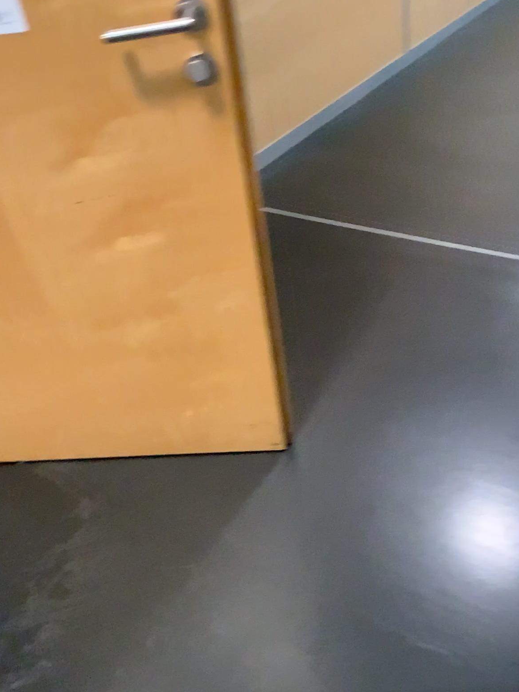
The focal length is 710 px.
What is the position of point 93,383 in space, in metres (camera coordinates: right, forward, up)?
(-0.39, 1.67, -0.09)

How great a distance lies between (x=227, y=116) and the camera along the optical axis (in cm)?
123

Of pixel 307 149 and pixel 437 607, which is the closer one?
pixel 437 607

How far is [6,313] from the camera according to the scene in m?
1.55

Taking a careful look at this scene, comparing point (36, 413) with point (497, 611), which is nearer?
point (497, 611)

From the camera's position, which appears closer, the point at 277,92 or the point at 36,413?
the point at 36,413

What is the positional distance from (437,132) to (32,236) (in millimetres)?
2330

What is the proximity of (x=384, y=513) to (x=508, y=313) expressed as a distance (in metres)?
0.82

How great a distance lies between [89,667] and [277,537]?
0.46m

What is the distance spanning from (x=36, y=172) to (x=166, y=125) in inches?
10.5

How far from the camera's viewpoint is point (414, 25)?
4.15 metres

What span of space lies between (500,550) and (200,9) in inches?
47.1

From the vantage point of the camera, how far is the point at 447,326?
81.4 inches

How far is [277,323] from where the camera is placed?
2.16 metres

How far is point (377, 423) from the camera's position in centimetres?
181

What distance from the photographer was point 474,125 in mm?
3255

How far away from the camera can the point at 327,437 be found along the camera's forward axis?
1.80m

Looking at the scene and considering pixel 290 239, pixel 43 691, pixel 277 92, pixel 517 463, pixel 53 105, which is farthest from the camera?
pixel 277 92

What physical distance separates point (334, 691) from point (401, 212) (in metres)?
1.77

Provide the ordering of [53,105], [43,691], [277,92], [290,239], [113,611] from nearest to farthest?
[53,105] → [43,691] → [113,611] → [290,239] → [277,92]

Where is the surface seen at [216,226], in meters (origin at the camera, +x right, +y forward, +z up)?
(-0.08, 1.38, 0.23)

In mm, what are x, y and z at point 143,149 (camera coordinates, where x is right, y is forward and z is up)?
(-209, 1281, 354)

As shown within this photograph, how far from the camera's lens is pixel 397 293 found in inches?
87.6
